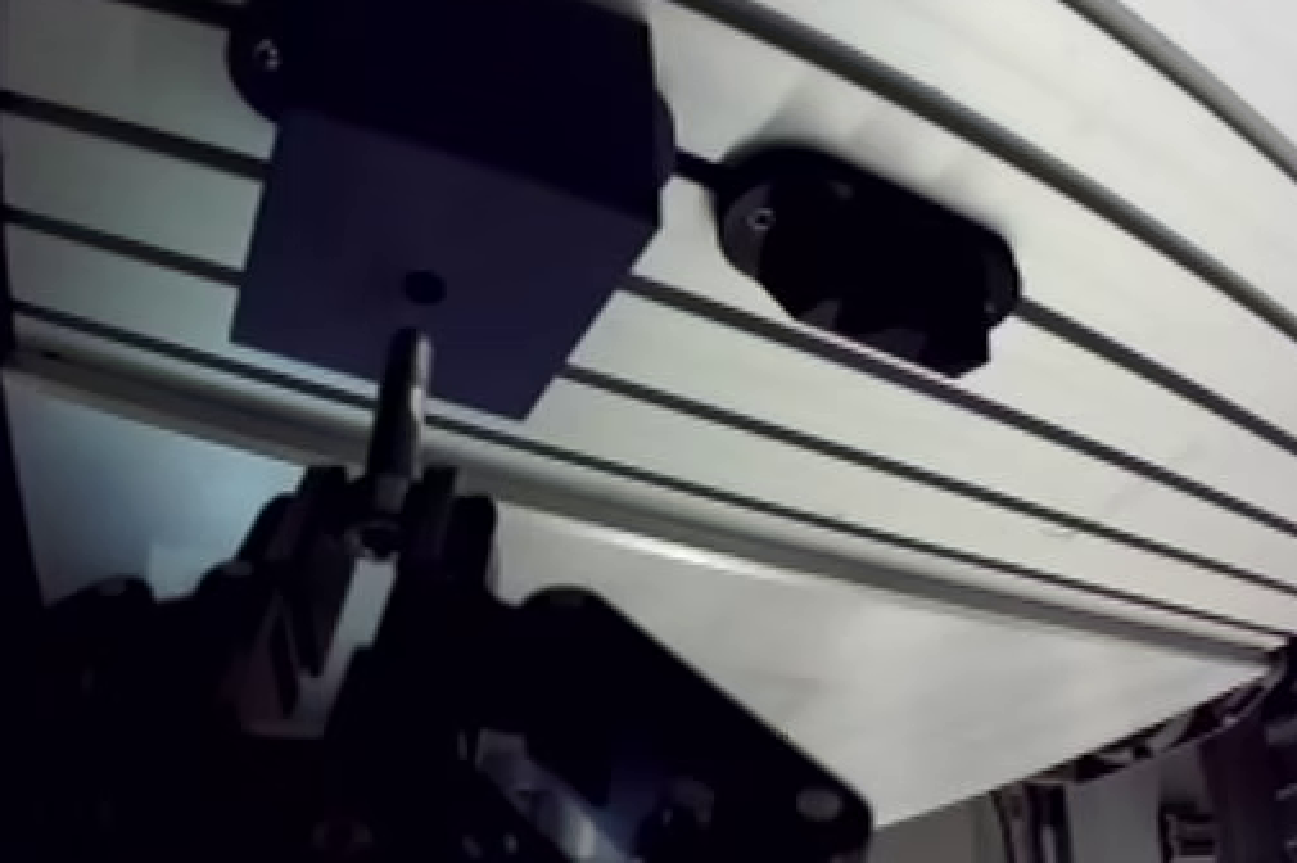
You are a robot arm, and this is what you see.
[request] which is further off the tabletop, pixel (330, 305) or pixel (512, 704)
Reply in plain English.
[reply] It's pixel (512, 704).
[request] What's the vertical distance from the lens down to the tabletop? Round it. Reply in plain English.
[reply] It's 21 cm up.
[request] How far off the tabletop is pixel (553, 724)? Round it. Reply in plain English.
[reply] Its height is 17 cm.
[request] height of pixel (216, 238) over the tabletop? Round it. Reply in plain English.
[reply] Its height is 0 cm.
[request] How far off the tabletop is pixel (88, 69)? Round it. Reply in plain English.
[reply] Its height is 0 cm.
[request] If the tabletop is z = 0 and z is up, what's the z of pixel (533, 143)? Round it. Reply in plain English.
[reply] It's 6 cm up.
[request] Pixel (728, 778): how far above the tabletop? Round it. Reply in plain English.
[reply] It's 18 cm up.
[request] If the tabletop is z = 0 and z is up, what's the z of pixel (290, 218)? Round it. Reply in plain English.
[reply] Its height is 7 cm.
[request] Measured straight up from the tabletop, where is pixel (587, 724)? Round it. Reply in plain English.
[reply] Its height is 17 cm.
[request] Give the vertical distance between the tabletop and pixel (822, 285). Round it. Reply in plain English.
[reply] Its height is 3 cm.
